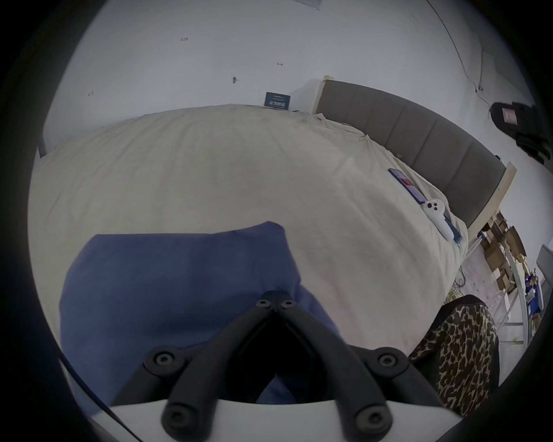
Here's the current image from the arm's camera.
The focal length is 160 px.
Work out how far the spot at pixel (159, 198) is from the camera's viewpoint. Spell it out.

eighteen centimetres

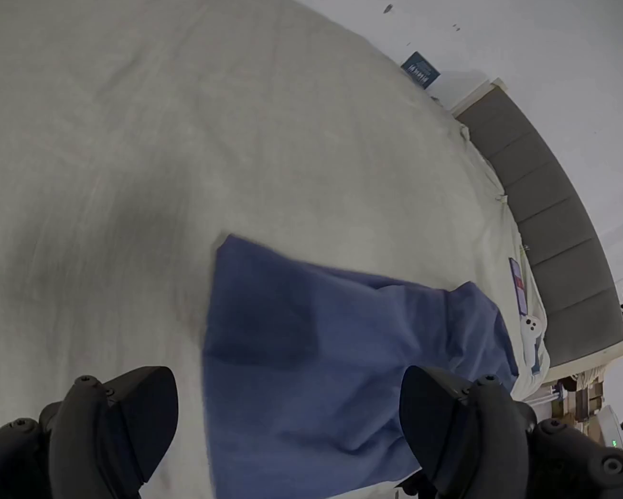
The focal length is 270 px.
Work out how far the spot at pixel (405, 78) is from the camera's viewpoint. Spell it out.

eighty-four centimetres

